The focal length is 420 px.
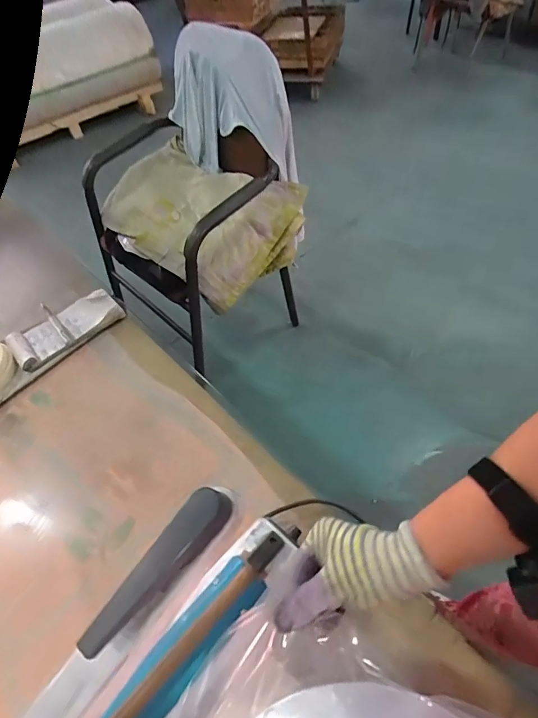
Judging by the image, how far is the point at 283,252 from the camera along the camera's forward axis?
1.254 meters

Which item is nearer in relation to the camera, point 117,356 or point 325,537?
point 325,537

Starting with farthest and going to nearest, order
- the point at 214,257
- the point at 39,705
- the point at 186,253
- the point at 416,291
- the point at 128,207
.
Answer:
1. the point at 416,291
2. the point at 128,207
3. the point at 214,257
4. the point at 186,253
5. the point at 39,705

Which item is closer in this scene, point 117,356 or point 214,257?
point 117,356

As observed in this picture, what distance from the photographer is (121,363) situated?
70.0 cm

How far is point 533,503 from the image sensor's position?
29.7cm

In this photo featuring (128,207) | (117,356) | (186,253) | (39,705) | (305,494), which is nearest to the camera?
(39,705)

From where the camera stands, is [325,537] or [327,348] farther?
[327,348]

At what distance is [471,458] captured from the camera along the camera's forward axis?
4.063ft

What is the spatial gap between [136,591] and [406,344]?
163.8cm

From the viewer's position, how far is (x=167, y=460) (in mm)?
591

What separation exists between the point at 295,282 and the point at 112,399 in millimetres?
1256

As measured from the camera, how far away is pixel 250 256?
121.0cm

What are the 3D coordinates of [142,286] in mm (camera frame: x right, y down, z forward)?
(-408, -234, 1367)

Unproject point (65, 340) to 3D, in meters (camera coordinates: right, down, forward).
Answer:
(-0.346, -0.032, 0.716)

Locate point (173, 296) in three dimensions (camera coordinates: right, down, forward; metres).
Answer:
(-0.265, -0.174, 1.175)

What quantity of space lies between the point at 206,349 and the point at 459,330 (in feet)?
3.374

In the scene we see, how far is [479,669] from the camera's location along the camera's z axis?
42.5 cm

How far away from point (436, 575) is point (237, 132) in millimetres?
1143

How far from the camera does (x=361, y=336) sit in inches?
68.69

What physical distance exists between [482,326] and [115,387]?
1591 mm

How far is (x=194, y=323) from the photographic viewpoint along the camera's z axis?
3.868 feet

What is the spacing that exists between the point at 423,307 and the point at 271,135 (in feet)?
3.074
